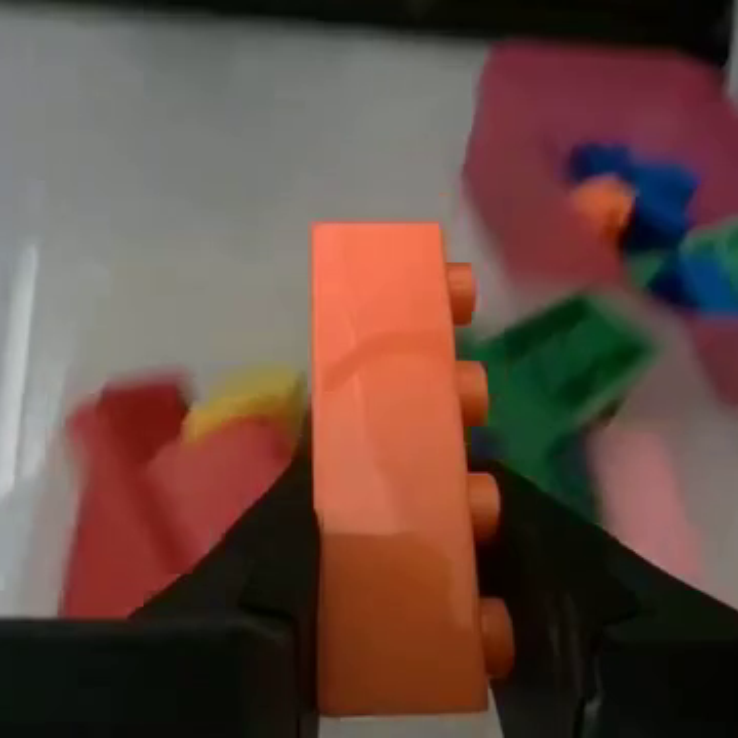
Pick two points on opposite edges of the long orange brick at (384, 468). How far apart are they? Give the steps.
True size ≈ 2.0 cm
Opposite edges: (312, 470), (466, 466)
Size in pixels = √((466 - 312)² + (470 - 466)²) = 154 px
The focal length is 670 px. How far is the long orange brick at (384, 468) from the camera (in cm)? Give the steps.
Distance = focal length · true size / size in pixels = 670 · 2.0 / 154 = 8.7 cm
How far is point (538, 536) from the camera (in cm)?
7.5
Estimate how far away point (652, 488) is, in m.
0.198
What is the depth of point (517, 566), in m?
0.075
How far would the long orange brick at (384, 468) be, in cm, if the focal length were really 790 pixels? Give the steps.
Distance = focal length · true size / size in pixels = 790 · 2.0 / 154 = 10.3 cm
